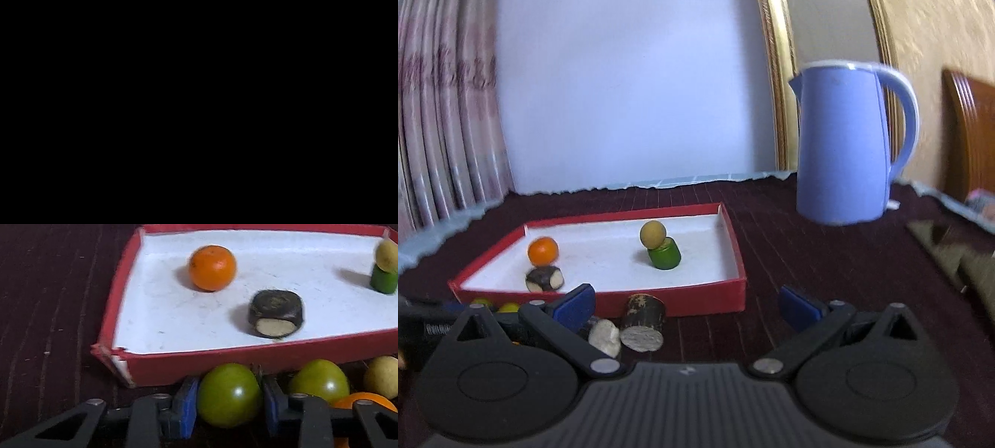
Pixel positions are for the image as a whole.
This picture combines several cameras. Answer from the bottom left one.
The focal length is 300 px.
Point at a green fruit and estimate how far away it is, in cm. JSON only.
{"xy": [229, 395], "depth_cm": 13.0}
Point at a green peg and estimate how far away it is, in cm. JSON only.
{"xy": [386, 266], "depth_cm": 25.1}
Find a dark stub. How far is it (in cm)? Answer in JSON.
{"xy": [275, 314], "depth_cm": 20.4}
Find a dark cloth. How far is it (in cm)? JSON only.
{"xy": [13, 292], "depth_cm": 24.6}
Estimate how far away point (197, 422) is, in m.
0.152
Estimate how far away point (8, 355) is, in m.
0.178
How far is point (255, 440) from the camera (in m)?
0.145
